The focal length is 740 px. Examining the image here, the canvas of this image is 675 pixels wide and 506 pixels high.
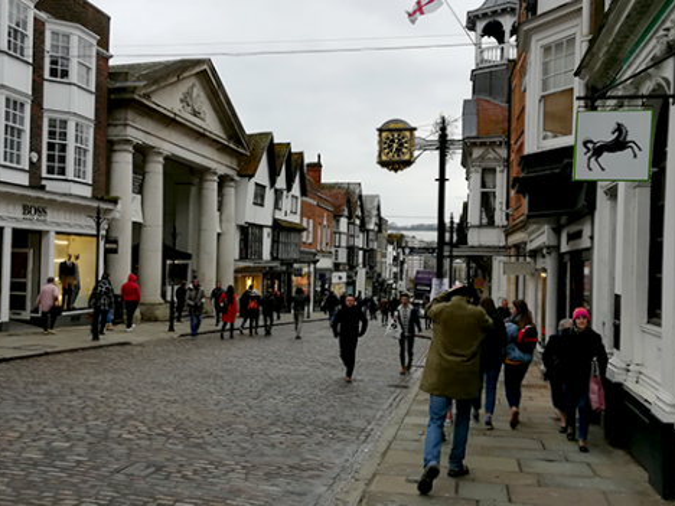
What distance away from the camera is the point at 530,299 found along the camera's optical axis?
79.2ft

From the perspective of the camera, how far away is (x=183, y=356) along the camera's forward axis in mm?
16840

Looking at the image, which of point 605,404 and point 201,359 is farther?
point 201,359

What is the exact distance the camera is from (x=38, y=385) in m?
11.1

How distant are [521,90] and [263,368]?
1209 cm

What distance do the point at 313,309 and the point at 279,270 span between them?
27.7 feet

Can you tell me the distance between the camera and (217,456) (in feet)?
24.1

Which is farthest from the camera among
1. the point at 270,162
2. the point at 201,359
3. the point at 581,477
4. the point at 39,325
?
the point at 270,162

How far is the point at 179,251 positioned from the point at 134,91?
1084 cm

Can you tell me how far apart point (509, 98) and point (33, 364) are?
19969mm

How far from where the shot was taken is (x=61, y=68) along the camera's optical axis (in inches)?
911

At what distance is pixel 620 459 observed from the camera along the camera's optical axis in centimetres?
788

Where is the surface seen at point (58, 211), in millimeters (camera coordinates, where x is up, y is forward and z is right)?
(1328, 23148, -8861)

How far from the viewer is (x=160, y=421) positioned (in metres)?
8.86

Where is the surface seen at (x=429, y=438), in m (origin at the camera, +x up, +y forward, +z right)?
(-1.63, 6.54, 0.80)

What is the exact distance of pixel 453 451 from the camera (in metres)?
6.91

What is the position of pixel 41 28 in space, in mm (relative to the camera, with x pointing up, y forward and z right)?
(6875, 22248, -9054)

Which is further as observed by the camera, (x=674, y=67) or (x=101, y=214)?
(x=101, y=214)

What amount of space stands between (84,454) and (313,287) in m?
49.6

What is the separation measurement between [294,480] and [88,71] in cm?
2105

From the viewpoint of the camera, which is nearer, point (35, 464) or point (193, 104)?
point (35, 464)

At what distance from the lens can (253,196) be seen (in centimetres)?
4136

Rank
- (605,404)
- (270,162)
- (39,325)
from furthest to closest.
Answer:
(270,162)
(39,325)
(605,404)
